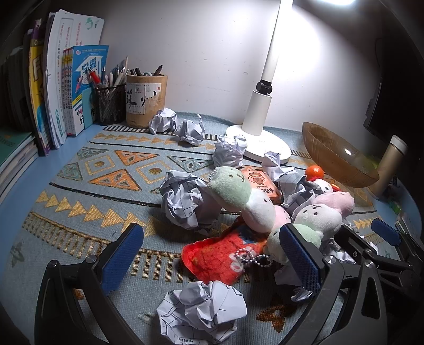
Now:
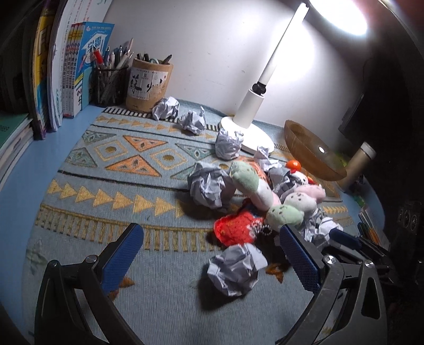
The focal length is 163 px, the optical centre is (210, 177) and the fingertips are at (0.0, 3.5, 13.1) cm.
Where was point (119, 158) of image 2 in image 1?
[104, 172]
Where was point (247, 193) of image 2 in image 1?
[233, 209]
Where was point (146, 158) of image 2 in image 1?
[131, 172]
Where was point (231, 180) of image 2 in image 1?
[209, 191]
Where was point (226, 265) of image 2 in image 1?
[183, 306]
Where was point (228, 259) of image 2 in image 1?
[183, 299]
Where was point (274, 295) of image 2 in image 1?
out of view
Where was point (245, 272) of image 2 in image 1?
[201, 323]
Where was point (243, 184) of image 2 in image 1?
[222, 195]
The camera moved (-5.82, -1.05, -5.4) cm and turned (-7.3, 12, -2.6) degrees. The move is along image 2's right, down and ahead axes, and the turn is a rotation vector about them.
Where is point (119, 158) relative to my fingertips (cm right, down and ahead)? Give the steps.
In image 1: (104, 172)
Lens distortion: too large to triangulate
Depth ≈ 22.1 cm
Right of the camera ≈ -13.9 cm
Down from the camera ≈ -2.8 cm
Offset = (right, down, depth) - fingertips = (-13.9, -2.8, 22.1) - (0.0, 3.5, 13.1) = (-13.9, -6.3, 9.0) cm
Is that point where the fingertips would close? no
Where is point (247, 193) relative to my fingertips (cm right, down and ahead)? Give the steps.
In image 1: (233, 209)
Lens distortion: small
Without the rotation = (233, 209) rotated by (7.3, -12, 2.6) degrees = (198, 188)
Parallax in x = 198 - 247 = -49 px
Pixels from centre = 198 - 210 = -12 px
Depth = (focal length * move right - pixels from centre * move ahead) / parallax = (163 * (-5.82) - (-12) * (-5.4)) / (-49) = (-948.66 - 64.8) / (-49) = -1013.46 / (-49) = 20.7 cm
Right of the camera ≈ 4.8 cm
Down from the camera ≈ 2.2 cm
Offset = (right, down, depth) - fingertips = (4.8, 2.2, 20.7) - (0.0, 3.5, 13.1) = (4.8, -1.3, 7.6) cm
Is that point where the fingertips would close? no
